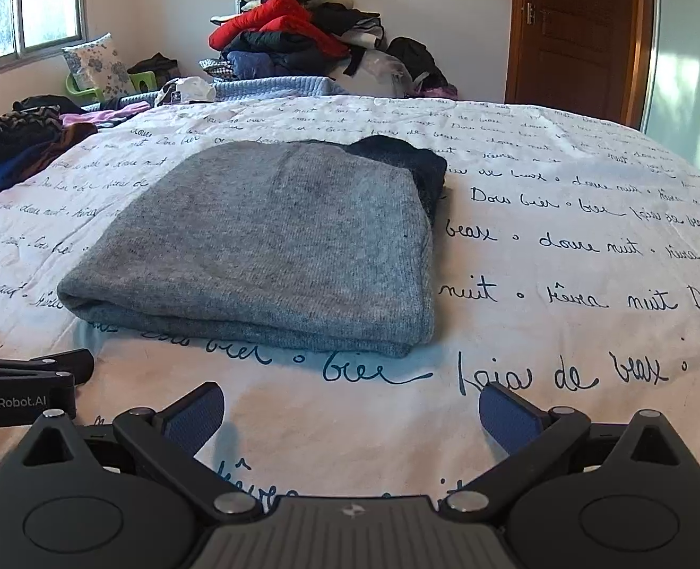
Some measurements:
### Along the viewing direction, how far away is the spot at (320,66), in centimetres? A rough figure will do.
178

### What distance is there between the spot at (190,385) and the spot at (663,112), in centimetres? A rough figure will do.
160

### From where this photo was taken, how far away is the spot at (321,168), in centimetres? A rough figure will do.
25

